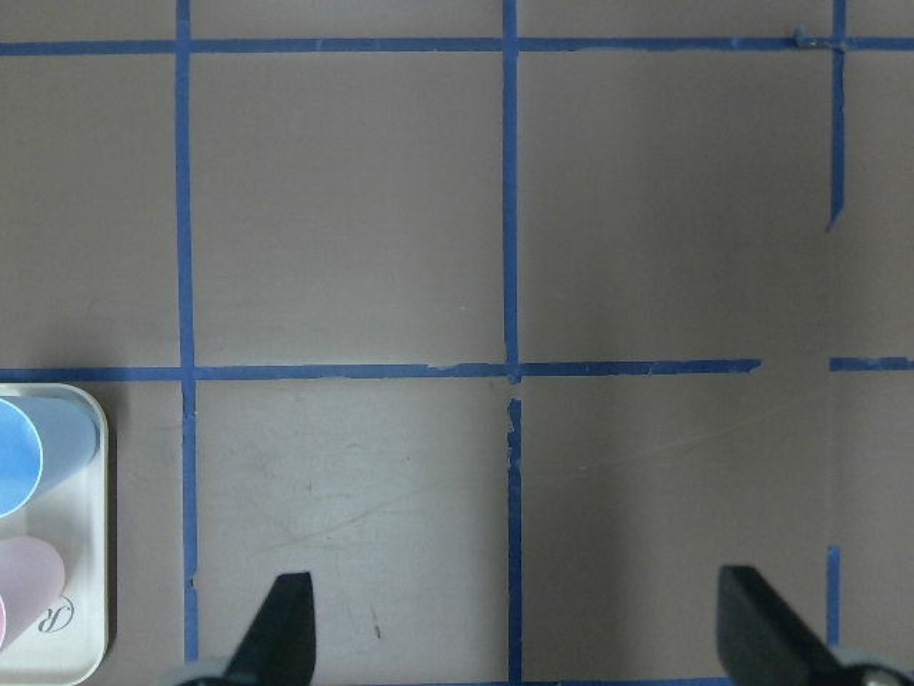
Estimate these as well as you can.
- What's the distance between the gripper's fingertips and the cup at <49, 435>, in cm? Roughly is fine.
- Looks like 37 cm.
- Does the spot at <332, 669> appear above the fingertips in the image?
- No.
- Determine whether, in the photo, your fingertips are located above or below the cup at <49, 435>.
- The fingertips appear below the cup at <49, 435> in the photo.
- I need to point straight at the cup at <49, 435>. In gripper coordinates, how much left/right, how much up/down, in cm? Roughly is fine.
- Move the gripper 27 cm to the left and 3 cm down.
